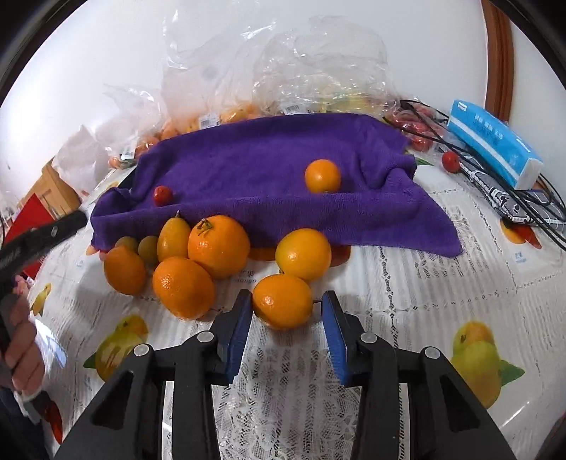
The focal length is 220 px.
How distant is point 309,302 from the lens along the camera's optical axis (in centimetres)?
11.2

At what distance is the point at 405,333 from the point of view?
0.108 m

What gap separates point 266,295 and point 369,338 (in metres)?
0.055

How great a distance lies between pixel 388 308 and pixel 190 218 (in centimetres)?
15.4

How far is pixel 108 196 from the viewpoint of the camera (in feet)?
0.671

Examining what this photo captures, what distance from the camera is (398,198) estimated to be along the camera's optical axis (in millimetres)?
129

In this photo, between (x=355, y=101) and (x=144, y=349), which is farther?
(x=355, y=101)

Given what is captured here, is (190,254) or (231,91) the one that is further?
(231,91)

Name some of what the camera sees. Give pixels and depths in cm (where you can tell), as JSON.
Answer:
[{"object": "purple towel", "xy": [269, 170], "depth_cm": 23.6}, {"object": "small red fruit", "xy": [163, 195], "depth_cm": 20.7}, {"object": "fruit-print tablecloth", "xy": [425, 283], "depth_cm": 12.6}, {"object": "blue tissue pack", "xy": [495, 145]}]

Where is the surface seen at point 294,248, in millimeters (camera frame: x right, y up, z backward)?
(4, -5, -128)

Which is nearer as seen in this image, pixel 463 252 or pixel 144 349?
pixel 144 349

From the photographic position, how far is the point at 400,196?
130 mm

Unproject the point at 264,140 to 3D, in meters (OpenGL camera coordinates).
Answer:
(-0.033, 0.146, -0.294)

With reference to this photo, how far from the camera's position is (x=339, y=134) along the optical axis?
0.884ft

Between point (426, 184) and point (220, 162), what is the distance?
0.844ft

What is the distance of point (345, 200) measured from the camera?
5.36 inches

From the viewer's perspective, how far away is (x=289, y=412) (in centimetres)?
8.6

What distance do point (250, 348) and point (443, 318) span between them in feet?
0.403
